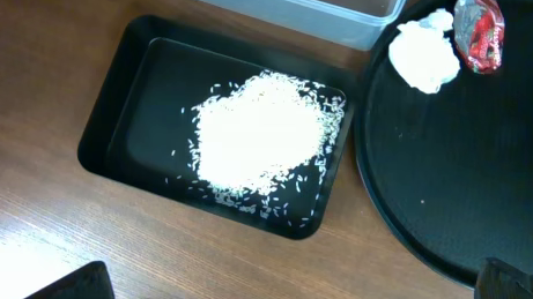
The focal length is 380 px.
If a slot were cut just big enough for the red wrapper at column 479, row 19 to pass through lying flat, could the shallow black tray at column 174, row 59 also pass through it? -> no
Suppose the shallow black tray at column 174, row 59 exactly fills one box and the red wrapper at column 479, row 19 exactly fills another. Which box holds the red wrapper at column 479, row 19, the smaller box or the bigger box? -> the smaller box
